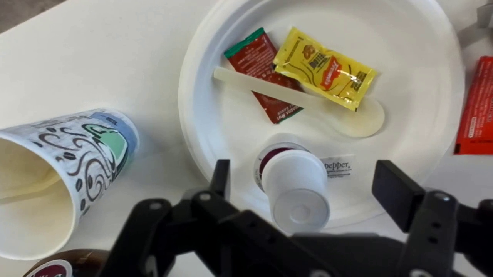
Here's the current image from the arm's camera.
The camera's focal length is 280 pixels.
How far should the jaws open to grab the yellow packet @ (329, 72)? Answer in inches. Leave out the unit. 1.4
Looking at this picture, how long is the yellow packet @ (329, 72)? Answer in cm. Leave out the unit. 7.8
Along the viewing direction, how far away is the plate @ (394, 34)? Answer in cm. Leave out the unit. 21.8
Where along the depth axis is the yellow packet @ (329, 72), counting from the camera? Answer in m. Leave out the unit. 0.228
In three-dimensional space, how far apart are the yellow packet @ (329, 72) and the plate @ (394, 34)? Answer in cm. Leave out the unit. 5.6
